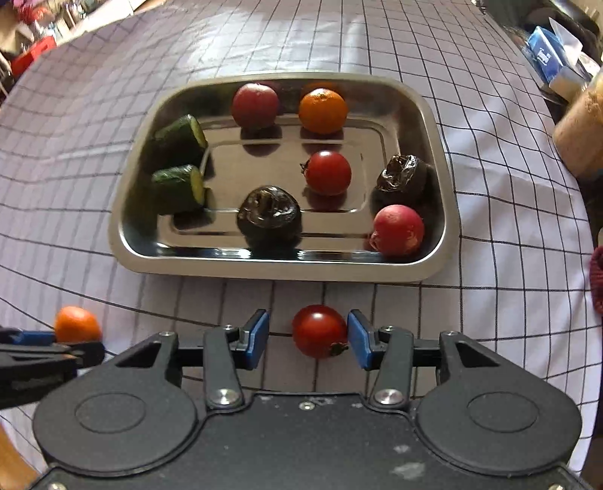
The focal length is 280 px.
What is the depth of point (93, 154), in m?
0.237
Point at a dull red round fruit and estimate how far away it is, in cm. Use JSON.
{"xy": [255, 105], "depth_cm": 20.6}
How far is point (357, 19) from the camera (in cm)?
31.4
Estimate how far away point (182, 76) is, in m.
0.271
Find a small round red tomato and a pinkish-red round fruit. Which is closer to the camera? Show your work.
Small round red tomato: pixel (319, 331), depth ≈ 14.1 cm
Pinkish-red round fruit: pixel (399, 230), depth ≈ 17.2 cm
Comparison: 14.1 < 17.2
Closer to the camera: small round red tomato
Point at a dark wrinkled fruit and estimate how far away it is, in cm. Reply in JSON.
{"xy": [270, 216], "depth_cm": 17.9}
